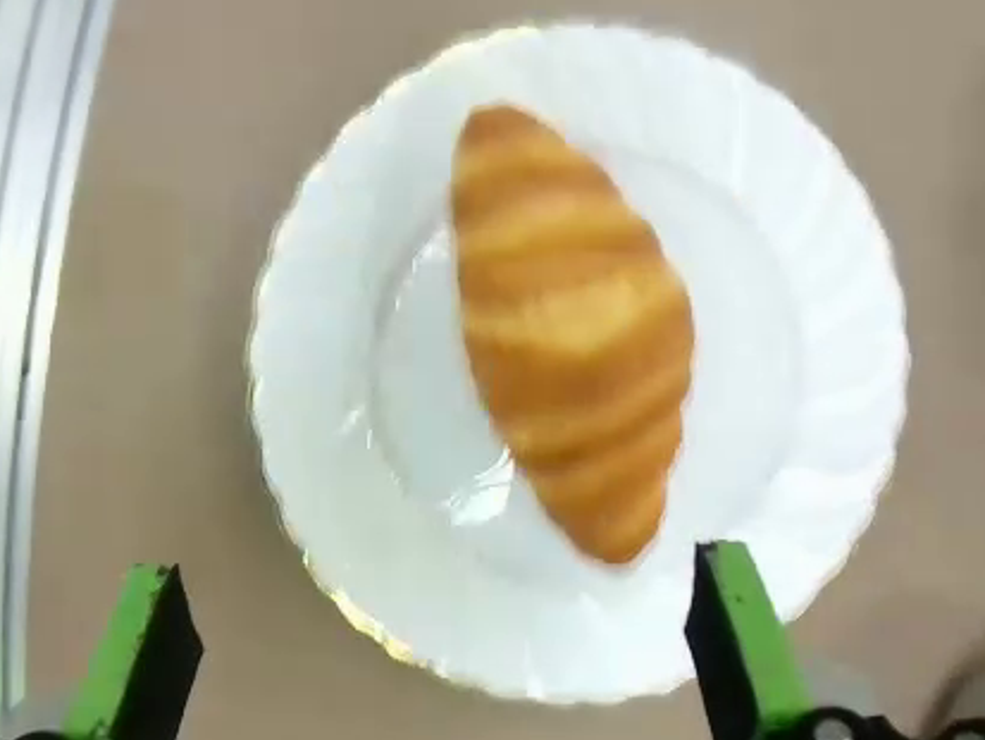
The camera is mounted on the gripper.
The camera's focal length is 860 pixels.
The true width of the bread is 2.6 inches.
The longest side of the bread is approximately 5.1 inches.
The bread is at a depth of 9.1 inches.
